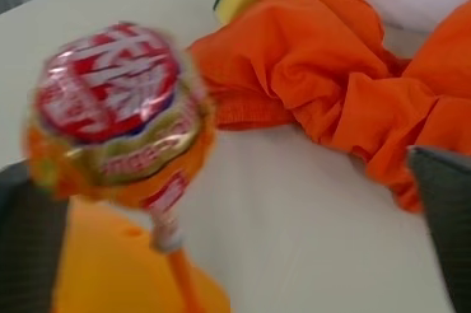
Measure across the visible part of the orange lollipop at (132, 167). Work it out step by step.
Real span ≈ 2.5 cm
Edge pixels: (28, 161), (198, 172)
Apparent span = √((198 - 28)² + (172 - 161)²) = 170 px
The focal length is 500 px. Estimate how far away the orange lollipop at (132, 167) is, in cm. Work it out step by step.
Distance from the camera = focal length × real span / apparent span = 500 × 2.5 / 170 = 7.4 cm
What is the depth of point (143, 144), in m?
0.07
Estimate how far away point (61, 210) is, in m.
0.09
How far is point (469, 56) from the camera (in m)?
0.40
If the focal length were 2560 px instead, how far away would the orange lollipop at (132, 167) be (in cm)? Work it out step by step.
Distance from the camera = focal length × real span / apparent span = 2560 × 2.5 / 170 = 37.6 cm
